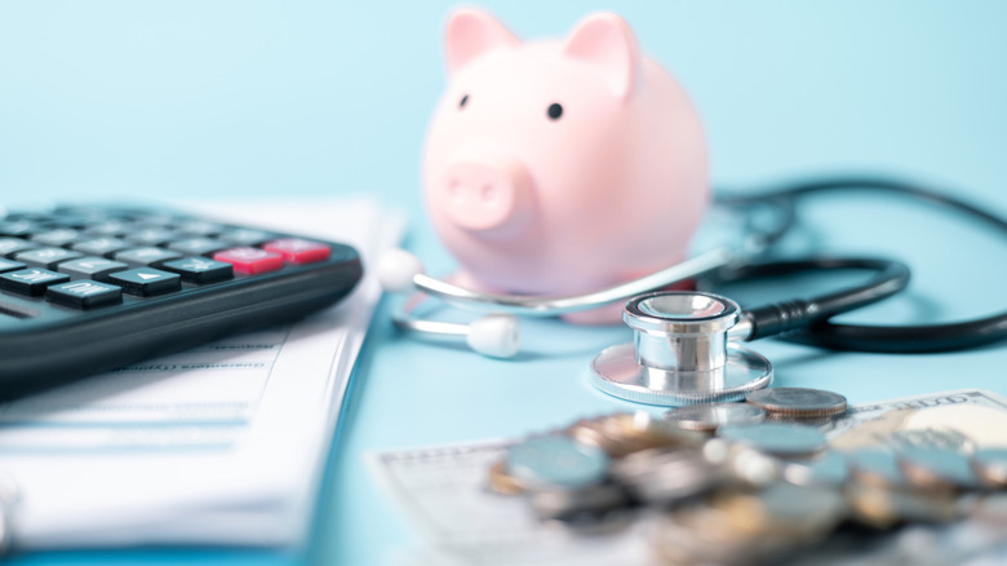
The longest visible dimension of the stethoscope chest piece is 4.5cm.
Edge to edge, the piggy bank snout spans 2.5cm.
When the silver coin at column 776, row 438 and the piggy bank snout are compared by distance to the camera, the closer is the silver coin.
The estimated width of the pink piggy bank is 9.3cm.
The straight-line distance between the piggy bank ear at column 607, row 51 and the silver coin at column 776, row 438 is 14.0cm.
